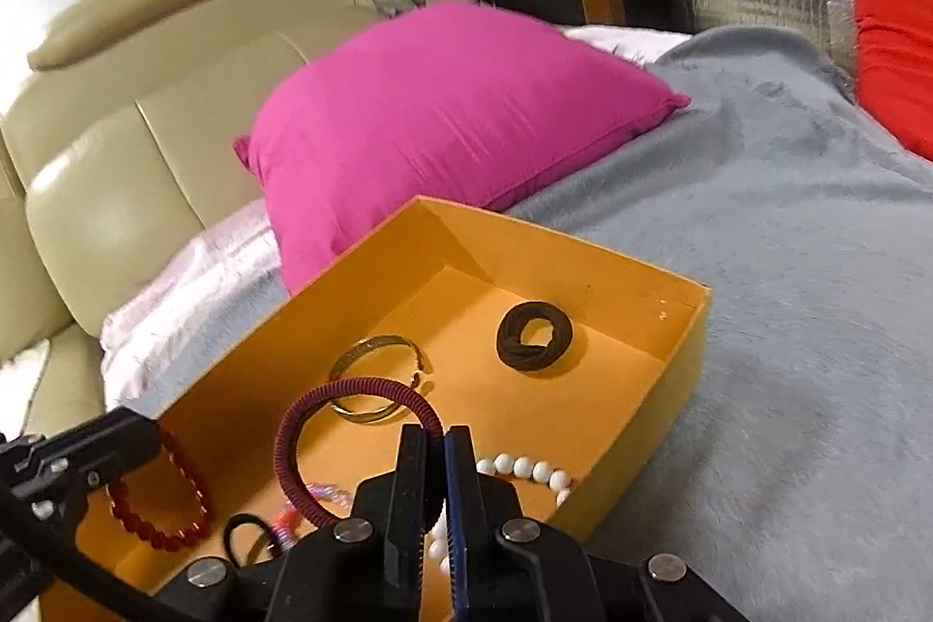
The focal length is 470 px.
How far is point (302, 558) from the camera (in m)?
0.069
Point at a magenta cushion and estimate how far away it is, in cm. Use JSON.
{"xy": [452, 101], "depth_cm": 35.2}
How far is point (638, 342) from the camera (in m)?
0.228
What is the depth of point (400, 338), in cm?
29.1
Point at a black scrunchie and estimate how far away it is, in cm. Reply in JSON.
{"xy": [520, 357], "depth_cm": 24.3}
